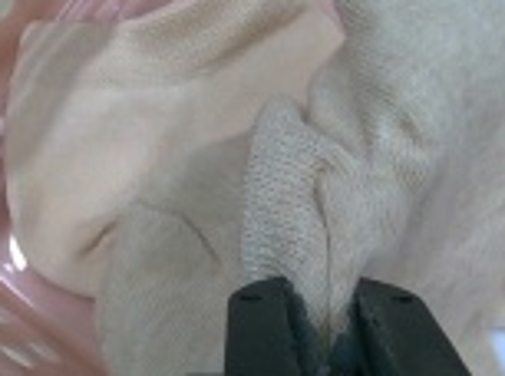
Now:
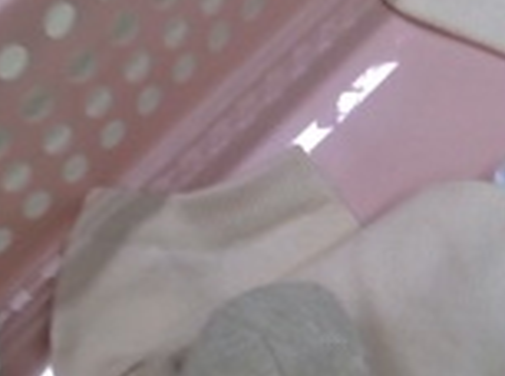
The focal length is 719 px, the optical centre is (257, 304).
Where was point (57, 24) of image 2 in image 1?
out of view
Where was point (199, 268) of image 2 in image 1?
[165, 108]
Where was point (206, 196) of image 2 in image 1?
[161, 19]
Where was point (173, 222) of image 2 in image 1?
[127, 55]
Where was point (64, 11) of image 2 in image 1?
out of view
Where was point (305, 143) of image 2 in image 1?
out of view
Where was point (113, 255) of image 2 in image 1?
[64, 103]
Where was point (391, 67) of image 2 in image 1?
out of view
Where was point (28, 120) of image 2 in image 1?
out of view
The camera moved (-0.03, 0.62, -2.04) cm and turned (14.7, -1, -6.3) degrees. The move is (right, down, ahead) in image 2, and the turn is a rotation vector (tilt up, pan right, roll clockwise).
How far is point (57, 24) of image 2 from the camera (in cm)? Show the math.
Same point in image 1: out of view, so can't triangulate
Depth ≈ 16.6 cm
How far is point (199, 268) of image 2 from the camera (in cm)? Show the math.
Same point in image 1: (165, 108)
Lens distortion: small
Corrected for the turn = (165, 108) rotated by (-14.7, 1, 6.3) degrees = (192, 289)
Parallax in y = 289 − 268 = 21 px
Pixels from centre = 289 − 304 = -15 px
Depth = (focal length × move down − pixels from centre × move ahead) / parallax = (719 × 0.62 − (-15) × (-2.04)) / 21 = (445.78 − 30.6) / 21 = 415.18 / 21 = 19.8 cm
